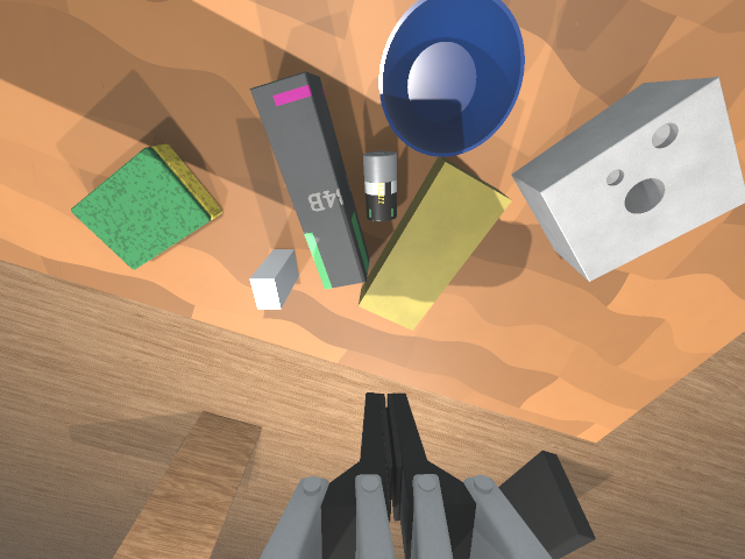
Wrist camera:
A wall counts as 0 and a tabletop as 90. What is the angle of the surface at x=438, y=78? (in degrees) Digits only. 90
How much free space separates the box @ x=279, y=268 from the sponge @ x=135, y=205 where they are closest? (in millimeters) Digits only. 54
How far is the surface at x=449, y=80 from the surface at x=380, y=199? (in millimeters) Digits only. 94
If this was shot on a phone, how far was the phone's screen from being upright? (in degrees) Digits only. 60
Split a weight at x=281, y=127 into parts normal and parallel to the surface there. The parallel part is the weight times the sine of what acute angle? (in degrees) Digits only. 0
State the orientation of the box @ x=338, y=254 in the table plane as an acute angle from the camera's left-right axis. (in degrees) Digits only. 76
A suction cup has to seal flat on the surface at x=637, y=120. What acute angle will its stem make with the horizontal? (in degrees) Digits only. 0
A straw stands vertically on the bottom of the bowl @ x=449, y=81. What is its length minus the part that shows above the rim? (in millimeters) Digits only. 36
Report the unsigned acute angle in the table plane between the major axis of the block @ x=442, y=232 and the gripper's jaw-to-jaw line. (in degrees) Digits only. 65
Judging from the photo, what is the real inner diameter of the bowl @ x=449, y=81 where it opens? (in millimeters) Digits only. 81
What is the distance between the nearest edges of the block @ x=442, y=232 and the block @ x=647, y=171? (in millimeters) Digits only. 13
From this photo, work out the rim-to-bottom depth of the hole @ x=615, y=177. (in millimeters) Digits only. 5
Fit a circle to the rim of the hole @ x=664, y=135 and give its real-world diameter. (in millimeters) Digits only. 14
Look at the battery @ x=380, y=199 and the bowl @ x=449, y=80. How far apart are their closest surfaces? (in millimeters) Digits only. 19
